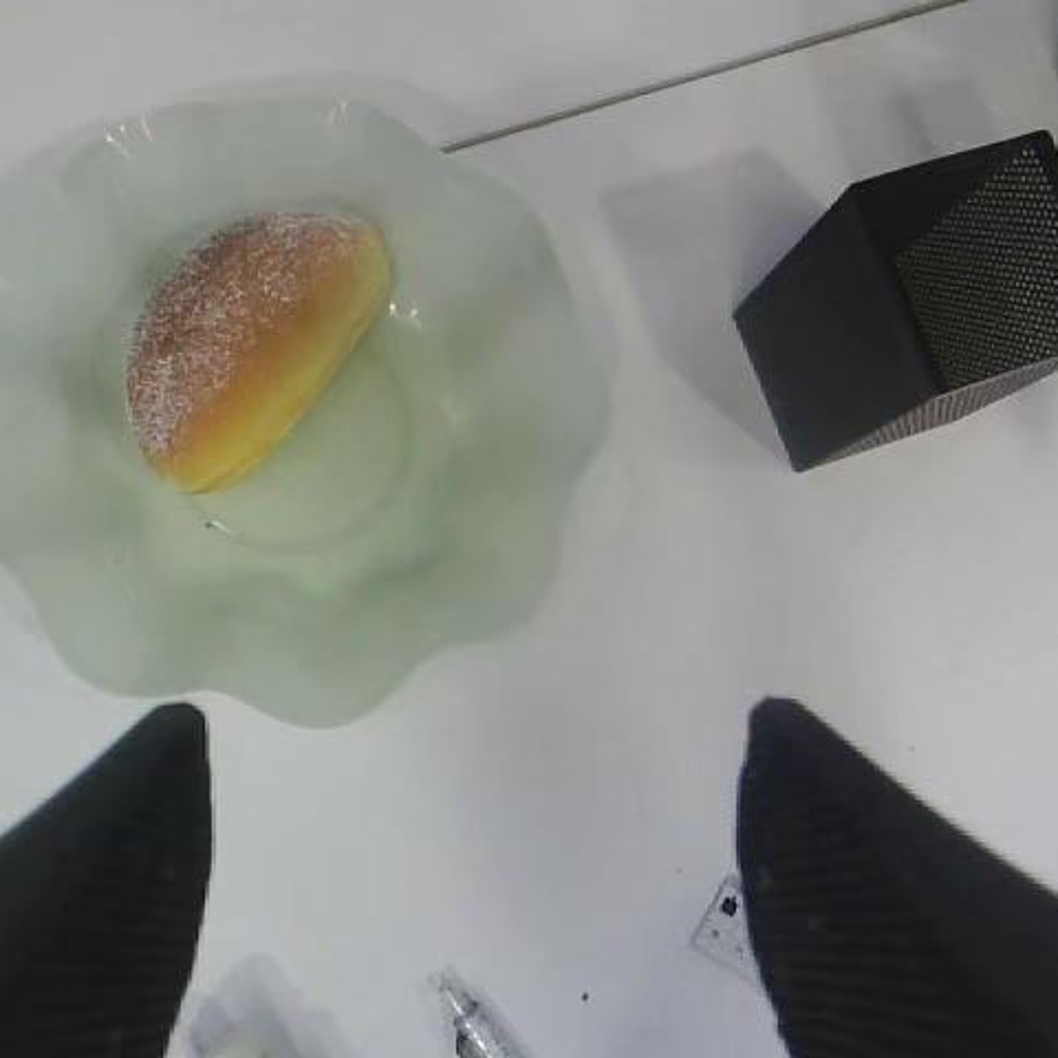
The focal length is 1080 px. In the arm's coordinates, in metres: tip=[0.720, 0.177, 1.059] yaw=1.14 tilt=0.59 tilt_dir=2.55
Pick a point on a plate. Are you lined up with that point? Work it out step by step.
Plate: at (84, 598)
Going straight down, the gripper lands at: (383, 741)
Gap right in the picture ≈ -0.100 m
Gap up in the picture ≈ 0.045 m
Picture right, in the arm's axes = (cos(yaw), sin(yaw)) = (cos(1.14), sin(1.14)) = (0.418, 0.909)
Picture up, in the arm's axes = (-sin(yaw), cos(yaw)) = (-0.909, 0.418)
Move = gap right · picture right + gap up · picture up = -0.100 · (0.418, 0.909) + 0.045 · (-0.909, 0.418) = (-0.083, -0.072) m
Target = tip + move = (0.720, 0.177) + (-0.083, -0.072) = (0.637, 0.105) m
Distance to move = √((-0.083)² + (-0.072)²) = 0.110 m
Lined up (within 0.02 m)? 0.110 ≥ 0.02, so no
